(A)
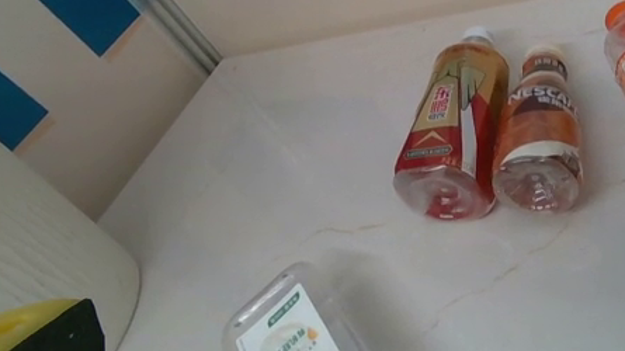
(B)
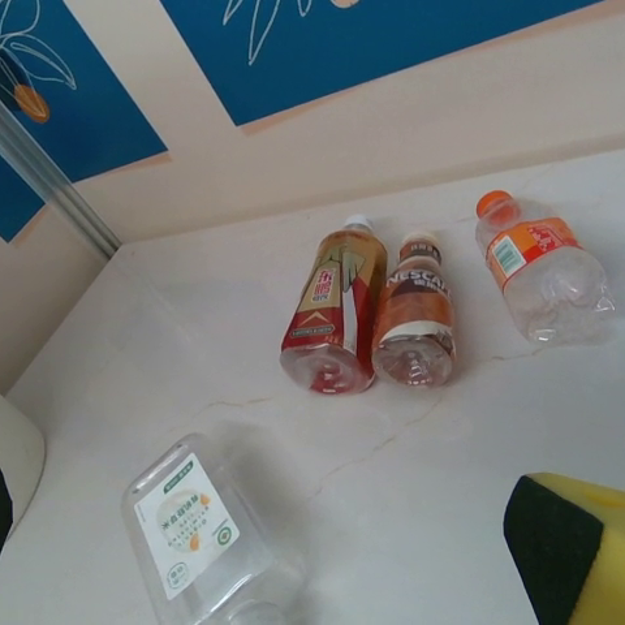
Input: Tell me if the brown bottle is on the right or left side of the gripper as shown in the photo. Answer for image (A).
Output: right
